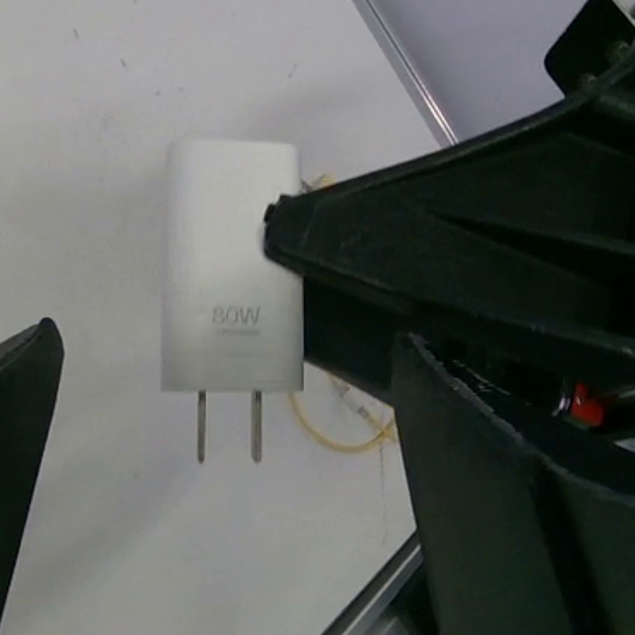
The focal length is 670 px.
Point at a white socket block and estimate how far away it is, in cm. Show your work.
Pixel: (232, 304)
Opposite edges: (232, 141), (232, 390)
Size in pixels = 390 − 141 = 249 px
Real size ≈ 5.4 cm
Depth = focal length × real size / size in pixels = 670 × 5.4 / 249 = 14.5 cm
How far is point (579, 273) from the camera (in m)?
0.140
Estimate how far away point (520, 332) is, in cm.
12.9
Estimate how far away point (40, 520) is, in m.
0.331
